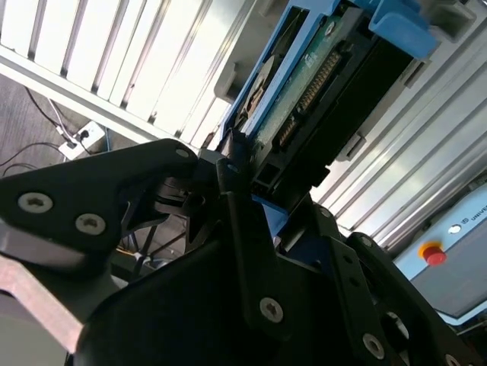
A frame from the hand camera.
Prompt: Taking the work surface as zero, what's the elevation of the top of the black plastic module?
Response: About 28.8 centimeters

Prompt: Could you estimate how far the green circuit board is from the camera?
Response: About 11.4 centimeters

